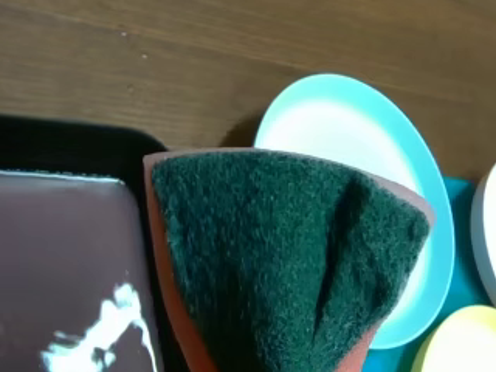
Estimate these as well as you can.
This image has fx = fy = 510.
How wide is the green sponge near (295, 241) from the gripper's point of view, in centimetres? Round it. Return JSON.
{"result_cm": 4}
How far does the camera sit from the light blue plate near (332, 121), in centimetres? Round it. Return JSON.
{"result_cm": 36}
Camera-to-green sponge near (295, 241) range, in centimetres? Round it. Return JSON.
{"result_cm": 8}
